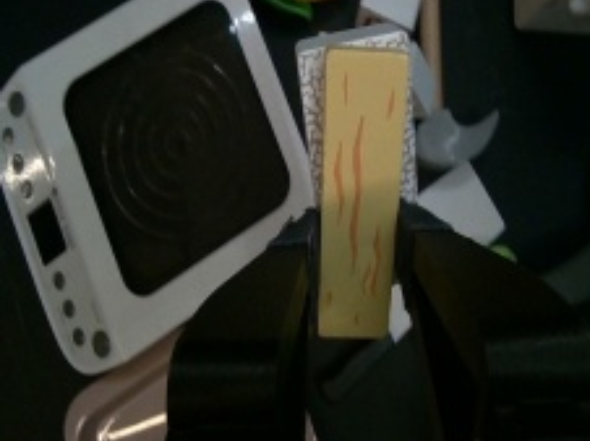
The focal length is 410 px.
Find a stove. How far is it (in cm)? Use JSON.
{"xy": [152, 150], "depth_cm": 27.0}
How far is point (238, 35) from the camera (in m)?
0.28
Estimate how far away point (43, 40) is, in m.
0.30
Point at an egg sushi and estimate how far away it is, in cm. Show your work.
Position in the image: (364, 189)
Opposite edges: (322, 192), (400, 195)
Size in the image = √((400 - 322)² + (195 - 192)²) = 78 px
Physical size ≈ 2.4 cm
Depth = focal length × physical size / size in the image = 410 × 2.4 / 78 = 12.6 cm
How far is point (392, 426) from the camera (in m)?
0.29
